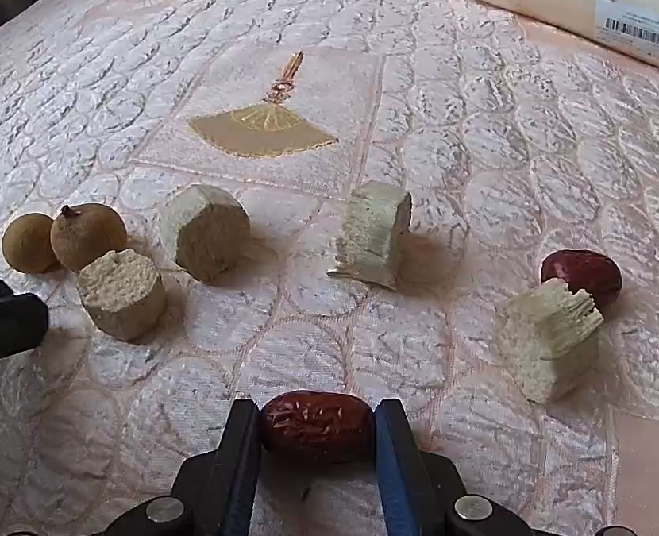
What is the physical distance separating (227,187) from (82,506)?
133mm

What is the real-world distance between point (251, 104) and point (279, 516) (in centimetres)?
19.5

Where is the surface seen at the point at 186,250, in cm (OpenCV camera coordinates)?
(-4.5, -0.6, 15.1)

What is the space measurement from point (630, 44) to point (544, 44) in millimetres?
64

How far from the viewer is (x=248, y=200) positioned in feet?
0.621

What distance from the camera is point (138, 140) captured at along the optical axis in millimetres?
223

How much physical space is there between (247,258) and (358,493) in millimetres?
89

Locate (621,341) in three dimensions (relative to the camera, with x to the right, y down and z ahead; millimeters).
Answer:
(96, 23, 138)

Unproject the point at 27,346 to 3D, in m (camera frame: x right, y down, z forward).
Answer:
(-0.099, 0.025, 0.138)

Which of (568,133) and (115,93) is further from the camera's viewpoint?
(115,93)

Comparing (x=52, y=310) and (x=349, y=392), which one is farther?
(x=52, y=310)

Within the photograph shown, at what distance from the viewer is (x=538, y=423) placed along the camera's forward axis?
12.4 centimetres

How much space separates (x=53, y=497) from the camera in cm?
11.3

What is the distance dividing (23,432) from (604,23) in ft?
1.245

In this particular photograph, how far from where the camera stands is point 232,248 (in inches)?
6.37

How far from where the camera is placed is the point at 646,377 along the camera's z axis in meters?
0.129

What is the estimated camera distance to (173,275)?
16.6cm

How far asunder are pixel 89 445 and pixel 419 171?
158mm

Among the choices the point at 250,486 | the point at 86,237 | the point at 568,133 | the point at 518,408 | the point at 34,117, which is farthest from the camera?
the point at 34,117

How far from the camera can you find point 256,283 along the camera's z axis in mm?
161

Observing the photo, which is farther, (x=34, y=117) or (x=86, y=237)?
(x=34, y=117)

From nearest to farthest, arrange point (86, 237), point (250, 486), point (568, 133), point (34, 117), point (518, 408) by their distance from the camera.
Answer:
point (250, 486) < point (518, 408) < point (86, 237) < point (568, 133) < point (34, 117)

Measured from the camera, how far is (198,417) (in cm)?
13.0
